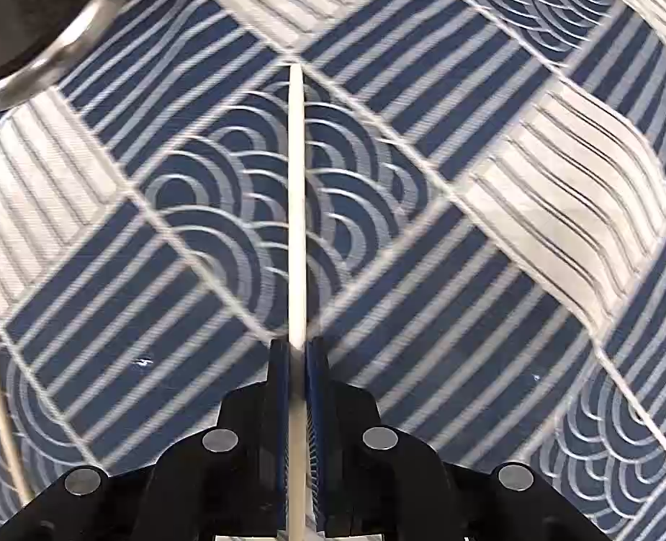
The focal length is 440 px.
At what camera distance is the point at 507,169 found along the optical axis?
0.140 meters

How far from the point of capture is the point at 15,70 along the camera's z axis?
0.130 meters

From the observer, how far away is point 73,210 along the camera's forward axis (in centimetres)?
13.6

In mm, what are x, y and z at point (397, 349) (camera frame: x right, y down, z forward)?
(19, 24, 132)

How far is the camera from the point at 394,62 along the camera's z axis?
0.145m

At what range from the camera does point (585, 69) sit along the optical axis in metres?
0.147

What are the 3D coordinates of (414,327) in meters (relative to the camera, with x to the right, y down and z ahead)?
(0.025, 0.017, 0.133)

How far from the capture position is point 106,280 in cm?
13.3

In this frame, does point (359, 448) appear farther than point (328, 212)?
No

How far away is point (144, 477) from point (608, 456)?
14.8cm

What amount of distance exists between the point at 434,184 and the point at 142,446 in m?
0.127

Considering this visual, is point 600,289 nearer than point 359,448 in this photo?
No

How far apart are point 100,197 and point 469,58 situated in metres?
0.143

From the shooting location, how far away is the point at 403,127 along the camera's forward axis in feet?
0.464

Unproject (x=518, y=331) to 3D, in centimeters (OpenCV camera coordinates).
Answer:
(5.9, 2.0, 13.3)

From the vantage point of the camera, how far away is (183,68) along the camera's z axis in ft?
0.471

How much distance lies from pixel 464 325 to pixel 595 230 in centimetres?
6.1

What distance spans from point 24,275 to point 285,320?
0.097 metres

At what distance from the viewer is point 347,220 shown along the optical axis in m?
0.137

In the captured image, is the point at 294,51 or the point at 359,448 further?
the point at 294,51

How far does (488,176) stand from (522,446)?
0.089 meters
